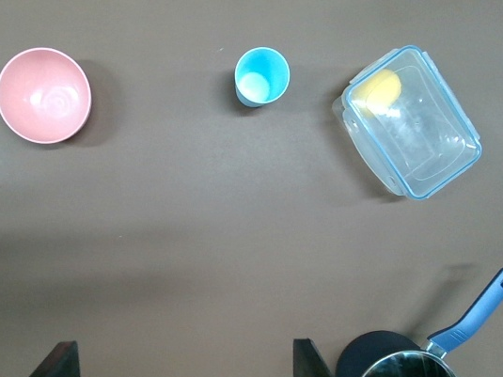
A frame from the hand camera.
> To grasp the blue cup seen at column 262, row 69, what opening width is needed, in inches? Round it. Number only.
3
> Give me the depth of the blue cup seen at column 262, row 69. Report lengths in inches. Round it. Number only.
22
